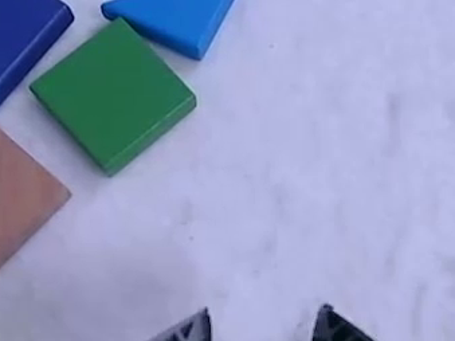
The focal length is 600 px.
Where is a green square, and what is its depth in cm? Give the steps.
Pixel: (112, 91)
Edge pixels: (75, 50), (154, 140)
Apparent size = sqrt((154 - 75)^2 + (140 - 50)^2) = 120 px
Real size ≈ 3.7 cm
Depth = focal length * real size / apparent size = 600 * 3.7 / 120 = 18.5 cm
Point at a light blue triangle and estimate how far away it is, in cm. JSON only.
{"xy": [181, 14], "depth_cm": 19.1}
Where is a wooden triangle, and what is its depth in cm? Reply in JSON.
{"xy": [20, 192], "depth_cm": 17.8}
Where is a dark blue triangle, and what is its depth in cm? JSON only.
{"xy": [11, 20], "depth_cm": 18.9}
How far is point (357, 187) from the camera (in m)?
0.186
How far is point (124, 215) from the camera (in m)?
0.183
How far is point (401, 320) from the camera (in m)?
0.177
